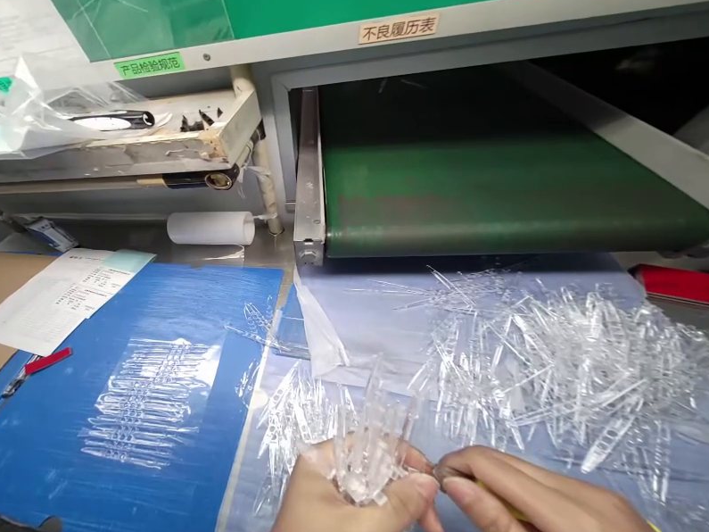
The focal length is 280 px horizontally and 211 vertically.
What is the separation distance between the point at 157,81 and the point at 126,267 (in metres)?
0.436

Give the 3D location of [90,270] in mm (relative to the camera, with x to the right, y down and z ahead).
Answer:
(-550, 11, 466)

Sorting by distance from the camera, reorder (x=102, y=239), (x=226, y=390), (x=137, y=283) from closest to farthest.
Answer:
(x=226, y=390) < (x=137, y=283) < (x=102, y=239)

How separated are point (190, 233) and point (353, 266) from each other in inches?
12.81

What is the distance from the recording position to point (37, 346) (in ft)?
1.126

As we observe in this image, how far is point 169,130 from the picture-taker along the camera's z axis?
304mm

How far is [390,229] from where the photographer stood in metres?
0.419

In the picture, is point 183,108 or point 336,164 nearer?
point 183,108

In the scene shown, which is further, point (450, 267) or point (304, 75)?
point (450, 267)

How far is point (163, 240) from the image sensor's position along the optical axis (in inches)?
20.74

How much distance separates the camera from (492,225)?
43.6 cm

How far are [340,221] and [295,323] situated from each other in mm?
216

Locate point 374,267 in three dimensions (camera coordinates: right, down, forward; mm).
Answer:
(33, 3, 526)

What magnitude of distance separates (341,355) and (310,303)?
0.369 feet

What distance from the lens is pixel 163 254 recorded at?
0.521m

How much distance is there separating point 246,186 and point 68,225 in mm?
474

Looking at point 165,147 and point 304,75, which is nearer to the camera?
point 165,147

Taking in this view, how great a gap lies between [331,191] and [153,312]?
40.7cm

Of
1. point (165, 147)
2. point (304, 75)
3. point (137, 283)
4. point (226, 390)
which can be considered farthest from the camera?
point (137, 283)

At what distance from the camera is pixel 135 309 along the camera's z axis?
1.366 ft

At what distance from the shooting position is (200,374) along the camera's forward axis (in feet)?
1.184

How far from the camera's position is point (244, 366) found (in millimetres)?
378

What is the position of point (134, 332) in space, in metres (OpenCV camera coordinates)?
(-0.360, 0.150, 0.386)
